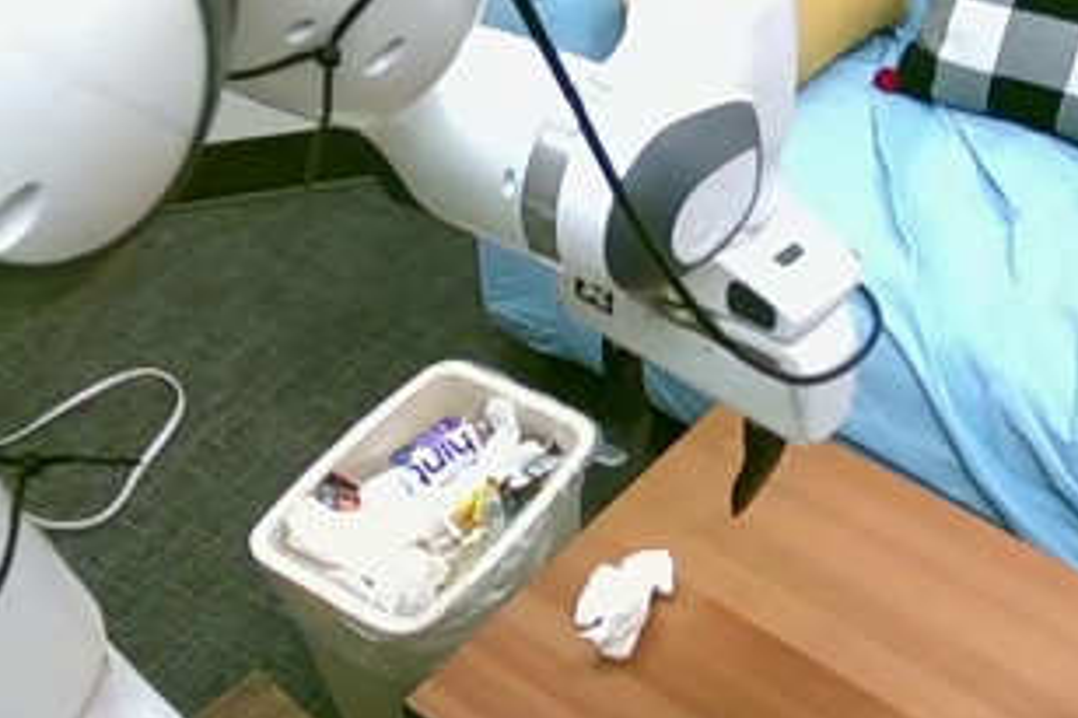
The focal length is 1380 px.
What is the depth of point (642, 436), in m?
0.891
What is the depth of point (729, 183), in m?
0.629
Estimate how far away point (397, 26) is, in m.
0.405
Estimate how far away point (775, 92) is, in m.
0.661
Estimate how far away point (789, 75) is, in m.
0.666
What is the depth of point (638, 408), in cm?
87.1
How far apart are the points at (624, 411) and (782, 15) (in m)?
0.303
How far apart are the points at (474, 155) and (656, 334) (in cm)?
20.7
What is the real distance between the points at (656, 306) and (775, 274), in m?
0.103
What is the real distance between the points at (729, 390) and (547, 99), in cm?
22.8
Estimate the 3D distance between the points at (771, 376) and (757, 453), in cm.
7.0
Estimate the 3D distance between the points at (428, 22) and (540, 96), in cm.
20.5
